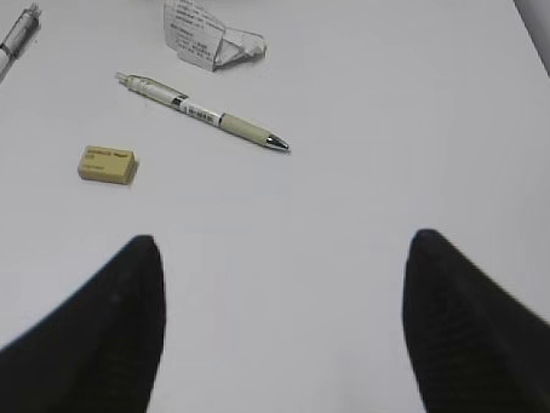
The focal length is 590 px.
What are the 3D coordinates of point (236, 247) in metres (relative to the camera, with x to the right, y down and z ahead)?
(-0.024, 0.026, 0.381)

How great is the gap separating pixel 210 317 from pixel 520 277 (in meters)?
0.194

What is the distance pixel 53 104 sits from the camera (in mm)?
440

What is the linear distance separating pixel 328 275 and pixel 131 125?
7.13 inches

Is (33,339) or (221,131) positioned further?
(221,131)

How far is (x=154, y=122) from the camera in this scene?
0.434m

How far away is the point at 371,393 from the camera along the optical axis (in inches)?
13.20

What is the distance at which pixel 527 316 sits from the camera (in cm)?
8.8

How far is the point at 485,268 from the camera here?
1.243 feet

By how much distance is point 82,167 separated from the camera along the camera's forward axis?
398 millimetres

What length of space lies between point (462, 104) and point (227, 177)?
0.635ft

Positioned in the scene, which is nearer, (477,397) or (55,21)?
(477,397)

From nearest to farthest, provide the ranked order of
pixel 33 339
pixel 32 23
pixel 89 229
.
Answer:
pixel 33 339, pixel 89 229, pixel 32 23

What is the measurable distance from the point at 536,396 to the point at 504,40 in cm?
48.7

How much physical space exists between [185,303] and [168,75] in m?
0.190

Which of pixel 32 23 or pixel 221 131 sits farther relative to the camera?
pixel 32 23

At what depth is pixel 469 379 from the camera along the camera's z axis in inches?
3.54

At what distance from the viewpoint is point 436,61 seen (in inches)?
18.86

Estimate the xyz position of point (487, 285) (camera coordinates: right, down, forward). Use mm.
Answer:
(34, 13, 97)

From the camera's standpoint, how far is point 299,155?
16.60 inches

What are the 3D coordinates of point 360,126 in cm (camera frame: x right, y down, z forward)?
(6.4, -6.0, 43.8)

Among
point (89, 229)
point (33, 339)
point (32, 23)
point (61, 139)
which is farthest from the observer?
point (32, 23)

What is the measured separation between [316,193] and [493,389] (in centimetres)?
32.7
